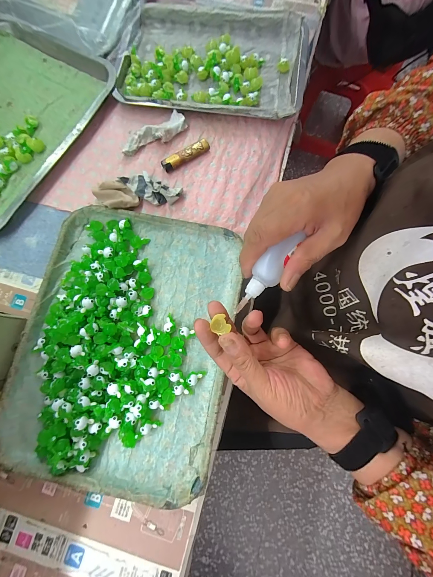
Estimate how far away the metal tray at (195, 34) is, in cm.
39.7
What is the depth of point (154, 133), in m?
0.363
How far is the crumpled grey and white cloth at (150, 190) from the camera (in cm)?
35.6
